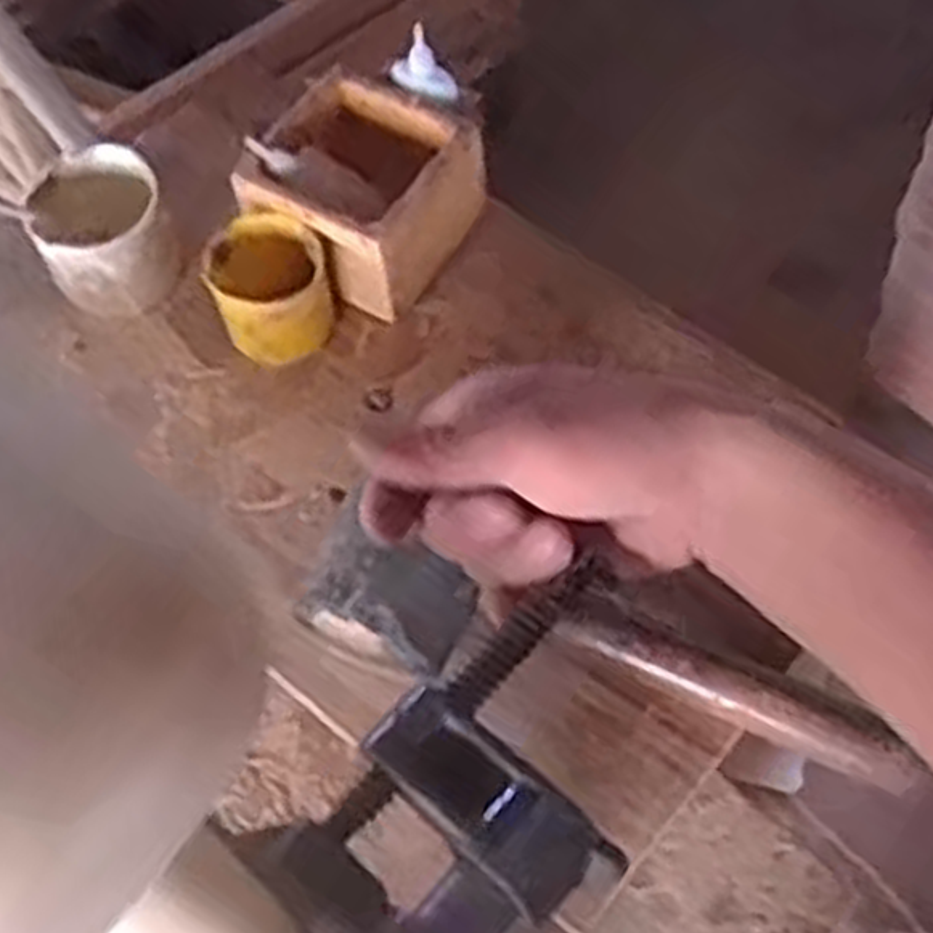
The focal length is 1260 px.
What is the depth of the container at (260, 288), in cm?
84.3
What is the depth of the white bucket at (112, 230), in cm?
86.0
